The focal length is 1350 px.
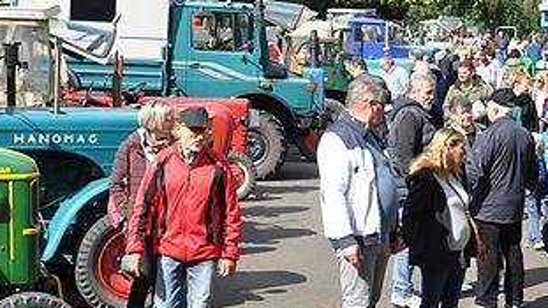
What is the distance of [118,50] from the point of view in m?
17.2

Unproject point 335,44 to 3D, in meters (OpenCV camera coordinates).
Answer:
(1.11, -1.97, 24.45)

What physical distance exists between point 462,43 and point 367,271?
30.0 metres

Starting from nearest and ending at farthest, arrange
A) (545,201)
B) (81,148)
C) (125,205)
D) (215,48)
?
1. (125,205)
2. (81,148)
3. (545,201)
4. (215,48)

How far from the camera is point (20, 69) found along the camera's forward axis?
13.9m

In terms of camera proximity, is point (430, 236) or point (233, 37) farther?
point (233, 37)

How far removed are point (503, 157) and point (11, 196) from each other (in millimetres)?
3671

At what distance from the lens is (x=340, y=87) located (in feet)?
78.6

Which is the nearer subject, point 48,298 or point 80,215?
point 48,298

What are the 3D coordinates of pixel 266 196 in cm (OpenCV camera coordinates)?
(-9, 54, 1731)

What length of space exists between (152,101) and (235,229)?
2317 millimetres

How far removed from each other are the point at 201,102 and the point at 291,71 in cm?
715

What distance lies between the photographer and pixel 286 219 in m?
15.4

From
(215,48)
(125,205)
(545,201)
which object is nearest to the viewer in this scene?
(125,205)

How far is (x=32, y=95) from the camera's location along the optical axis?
1376cm

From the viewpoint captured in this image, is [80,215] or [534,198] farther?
[534,198]

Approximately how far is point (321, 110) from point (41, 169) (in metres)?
9.39

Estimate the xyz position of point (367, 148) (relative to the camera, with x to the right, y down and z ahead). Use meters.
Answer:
(0.53, -0.03, 7.60)

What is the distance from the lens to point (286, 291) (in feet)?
36.7

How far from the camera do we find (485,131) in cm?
1036

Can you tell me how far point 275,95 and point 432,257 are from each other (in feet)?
37.4

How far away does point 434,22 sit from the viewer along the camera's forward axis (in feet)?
180

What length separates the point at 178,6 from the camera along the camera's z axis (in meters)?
19.4
